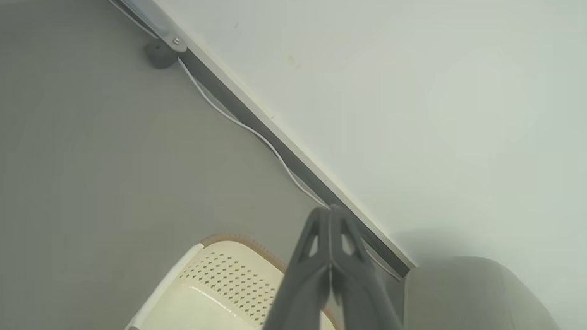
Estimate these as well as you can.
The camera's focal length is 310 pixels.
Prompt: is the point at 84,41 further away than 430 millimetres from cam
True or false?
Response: true

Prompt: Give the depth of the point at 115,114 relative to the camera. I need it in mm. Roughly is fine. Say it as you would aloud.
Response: six hundred two millimetres

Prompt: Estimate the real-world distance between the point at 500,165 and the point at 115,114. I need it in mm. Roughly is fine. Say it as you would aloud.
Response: seven hundred seventy-nine millimetres

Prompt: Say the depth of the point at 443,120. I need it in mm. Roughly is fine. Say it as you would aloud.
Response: six hundred twenty-six millimetres

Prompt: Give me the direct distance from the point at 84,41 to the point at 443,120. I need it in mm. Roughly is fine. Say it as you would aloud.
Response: seven hundred nineteen millimetres

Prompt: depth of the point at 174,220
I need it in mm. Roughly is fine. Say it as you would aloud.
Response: five hundred sixty-six millimetres

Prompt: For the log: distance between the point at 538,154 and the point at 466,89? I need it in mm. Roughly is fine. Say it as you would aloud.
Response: two hundred eighteen millimetres

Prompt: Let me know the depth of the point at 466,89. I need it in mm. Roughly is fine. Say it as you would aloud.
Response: five hundred seventy-seven millimetres

